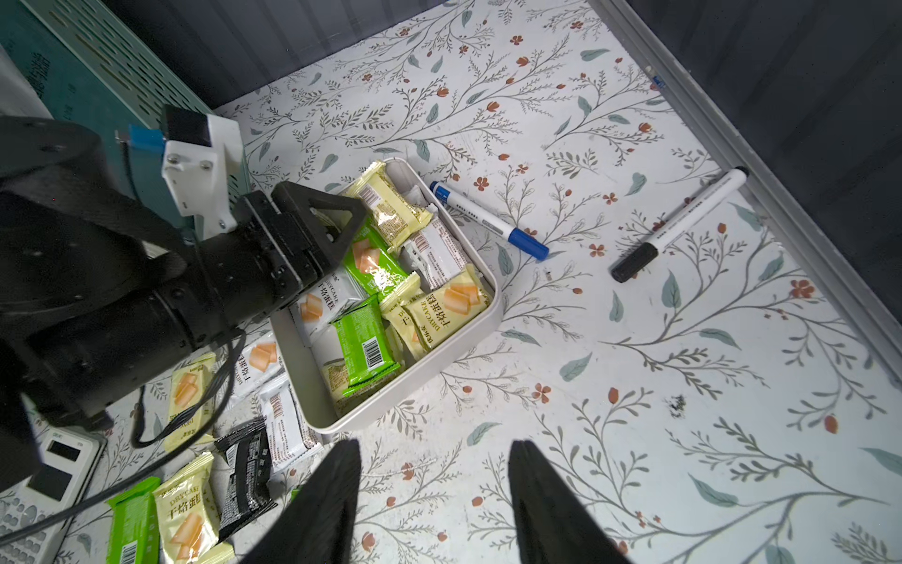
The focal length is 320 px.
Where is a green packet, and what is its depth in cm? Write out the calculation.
Location: (368, 355)
Endpoints: (351, 311), (374, 377)
Apparent size = √((374 - 351)² + (377 - 311)²) = 70 px
Actual size ≈ 6.3 cm
Distance = focal length × actual size / apparent size = 320 × 6.3 / 70 = 28.8 cm
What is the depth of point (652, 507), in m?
0.223
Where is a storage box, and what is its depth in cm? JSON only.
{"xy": [314, 400], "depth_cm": 27.5}
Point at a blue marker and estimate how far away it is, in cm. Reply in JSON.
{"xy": [515, 236], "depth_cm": 30.6}
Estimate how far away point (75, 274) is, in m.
0.145
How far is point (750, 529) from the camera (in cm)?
20.8
